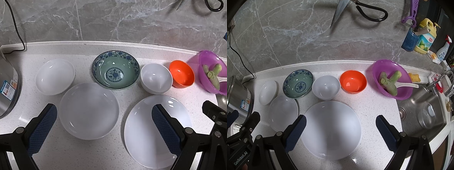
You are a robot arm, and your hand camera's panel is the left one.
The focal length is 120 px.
* **the blue-patterned green bowl at pixel [115, 69] span across (mm):** 160
* **the blue-patterned green bowl at pixel [115, 69] z-depth (mm):** 413
* **line length the white bowl at pixel [156, 78] to the large white plate at pixel [154, 133] (mm):** 200
